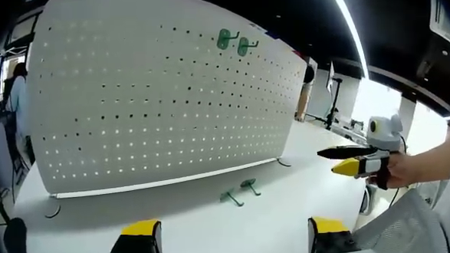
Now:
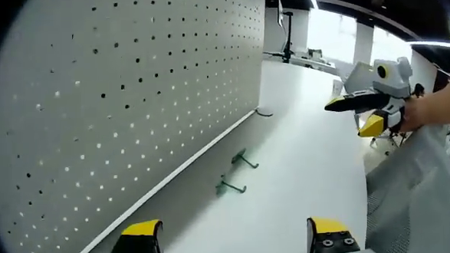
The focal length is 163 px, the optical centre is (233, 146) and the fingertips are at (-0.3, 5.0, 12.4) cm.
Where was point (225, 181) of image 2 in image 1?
[230, 194]
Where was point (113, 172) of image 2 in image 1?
[132, 153]
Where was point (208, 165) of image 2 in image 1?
[219, 181]
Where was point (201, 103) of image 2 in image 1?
[225, 135]
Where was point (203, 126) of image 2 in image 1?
[222, 153]
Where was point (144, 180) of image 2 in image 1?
[152, 172]
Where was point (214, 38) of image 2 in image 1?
[256, 90]
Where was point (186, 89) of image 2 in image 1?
[217, 120]
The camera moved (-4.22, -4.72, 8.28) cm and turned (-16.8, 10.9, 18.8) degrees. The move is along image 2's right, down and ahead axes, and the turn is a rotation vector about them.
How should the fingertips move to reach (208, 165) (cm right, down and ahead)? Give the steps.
Match in image 1: (219, 181)
Lens distortion: small
With the camera's turn undone = (219, 181) rotated by (16.8, -10.9, -18.8) degrees = (192, 141)
Disparity in y = 141 - 165 = -24 px
Pixels from centre = 141 - 146 = -5 px
Depth = (focal length * move down - pixels from centre * move ahead) / disparity = (163 * (-4.72) - (-5) * 8.28) / (-24) = (-769.36 - (-41.4)) / (-24) = -727.96 / (-24) = 30.3 cm
Right of the camera = (x - centre x) * depth / focal length = (208 - 233) * 30.3 / 163 = -4.6 cm
Down from the camera = (y - centre y) * depth / focal length = (165 - 146) * 30.3 / 163 = 3.5 cm
From the fingertips = (right, down, depth) - fingertips = (-4.6, 3.5, 30.3) - (-0.3, 5.0, 12.4) = (-4.3, -1.5, 17.9) cm
Between the fingers? no
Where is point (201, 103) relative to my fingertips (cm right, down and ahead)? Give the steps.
Match in image 1: (225, 135)
Lens distortion: too large to triangulate
Depth ~ 28.1 cm
Right of the camera ~ -5.8 cm
Down from the camera ~ -7.7 cm
From the fingertips = (right, down, depth) - fingertips = (-5.8, -7.7, 28.1) - (-0.3, 5.0, 12.4) = (-5.5, -12.7, 15.7) cm
Between the fingers? no
